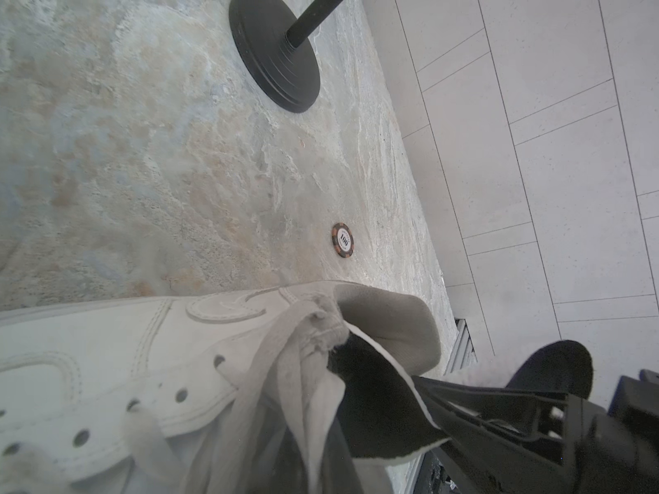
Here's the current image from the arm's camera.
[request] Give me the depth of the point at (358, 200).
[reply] 0.373 metres
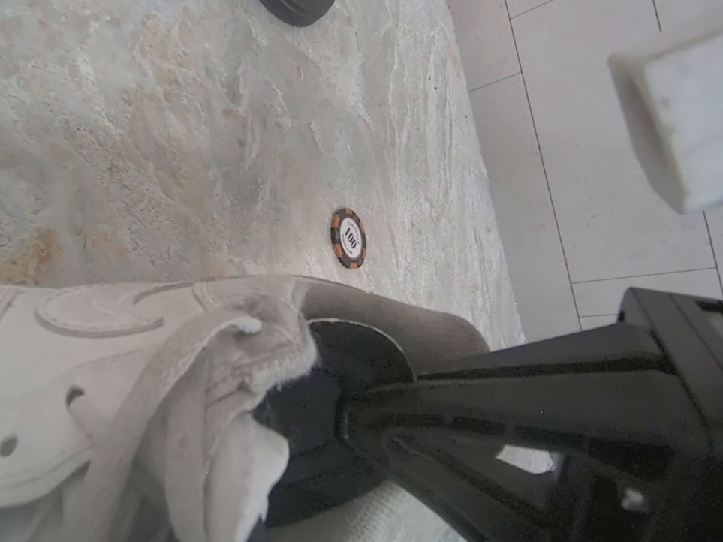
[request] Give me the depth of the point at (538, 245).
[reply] 0.672 metres
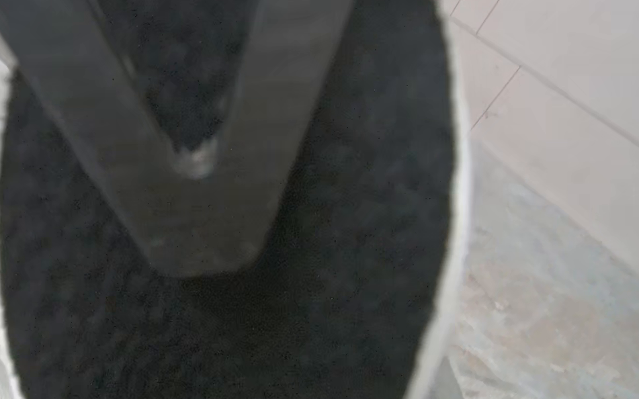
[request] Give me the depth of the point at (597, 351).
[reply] 0.426 metres
